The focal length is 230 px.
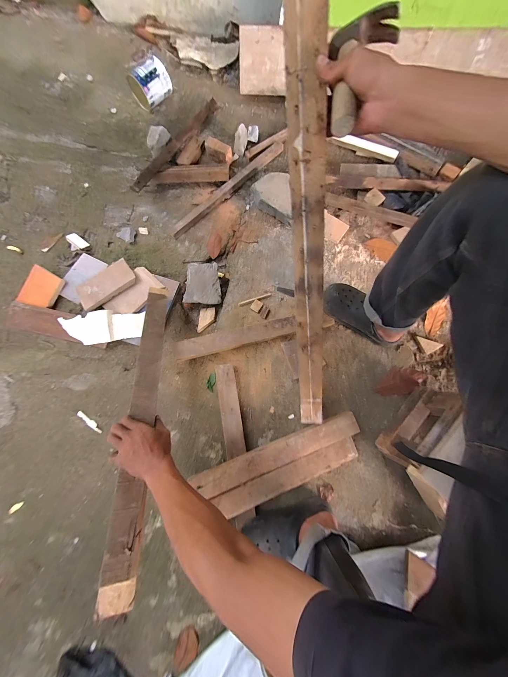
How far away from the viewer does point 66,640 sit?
625mm

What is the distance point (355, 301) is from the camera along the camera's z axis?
70.4cm

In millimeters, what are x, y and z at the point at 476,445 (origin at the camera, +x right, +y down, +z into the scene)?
(361, 174, 377)

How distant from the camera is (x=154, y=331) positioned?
63.4 centimetres

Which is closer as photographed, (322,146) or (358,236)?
(322,146)

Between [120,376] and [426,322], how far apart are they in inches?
41.53

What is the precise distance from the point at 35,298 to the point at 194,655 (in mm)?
1124

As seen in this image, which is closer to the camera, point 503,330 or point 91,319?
point 503,330

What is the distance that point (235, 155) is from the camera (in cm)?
90.4

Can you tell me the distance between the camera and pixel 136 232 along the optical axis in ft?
2.773

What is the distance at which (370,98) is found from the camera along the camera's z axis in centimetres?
29.1

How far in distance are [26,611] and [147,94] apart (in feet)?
5.661

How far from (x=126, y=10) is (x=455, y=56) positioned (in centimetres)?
137.2

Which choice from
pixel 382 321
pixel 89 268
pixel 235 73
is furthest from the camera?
pixel 235 73

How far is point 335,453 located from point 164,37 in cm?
178.3

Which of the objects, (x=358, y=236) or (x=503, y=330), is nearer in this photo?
(x=503, y=330)

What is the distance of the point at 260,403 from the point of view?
0.732 meters

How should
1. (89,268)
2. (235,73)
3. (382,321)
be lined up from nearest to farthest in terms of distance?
(382,321) → (89,268) → (235,73)

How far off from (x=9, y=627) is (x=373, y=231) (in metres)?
1.638

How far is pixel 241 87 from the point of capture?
937mm

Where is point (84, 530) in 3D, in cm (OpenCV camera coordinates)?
(-49.0, 55.6, 67.0)

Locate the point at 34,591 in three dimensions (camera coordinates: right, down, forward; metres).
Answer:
(-0.616, 0.709, 0.650)

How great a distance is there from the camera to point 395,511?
637mm
